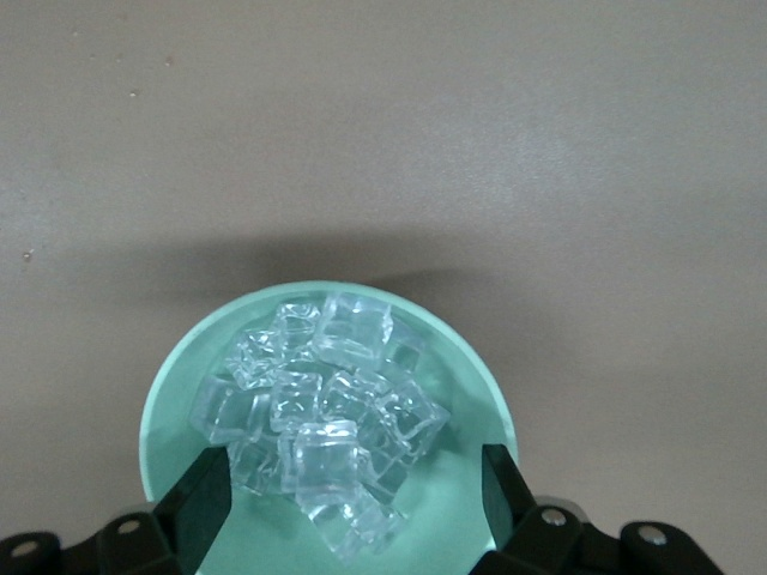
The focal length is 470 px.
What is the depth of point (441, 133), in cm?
19.5
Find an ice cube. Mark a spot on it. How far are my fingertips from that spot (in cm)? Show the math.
Where the fingertips would meet: pixel (355, 458), depth ≈ 16.4 cm
Ice cube: pixel (352, 332), depth ≈ 17.4 cm
Ahead = object depth - fingertip depth = 17.4 - 16.4 = 1.0 cm
Right of the fingertips ≈ -0.2 cm
Down from the fingertips ≈ -4.4 cm
Distance = sqrt(ahead^2 + right^2 + down^2) = sqrt(1.0^2 + (-0.2)^2 + (-4.4)^2) = 4.5 cm
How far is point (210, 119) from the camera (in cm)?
19.8
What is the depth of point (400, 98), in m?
0.193
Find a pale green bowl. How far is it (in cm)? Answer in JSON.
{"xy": [265, 538], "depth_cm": 19.3}
